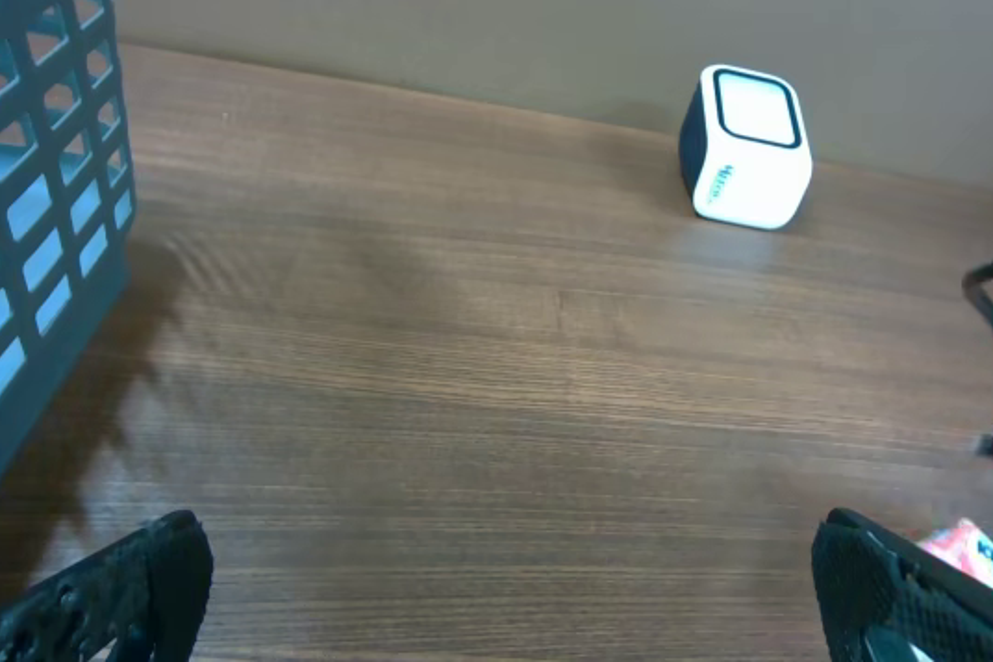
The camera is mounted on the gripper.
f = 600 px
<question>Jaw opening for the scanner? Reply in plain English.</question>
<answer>Somewhere near 11.1 cm.</answer>
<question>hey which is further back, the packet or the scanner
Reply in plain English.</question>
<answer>The scanner is the more distant one.</answer>
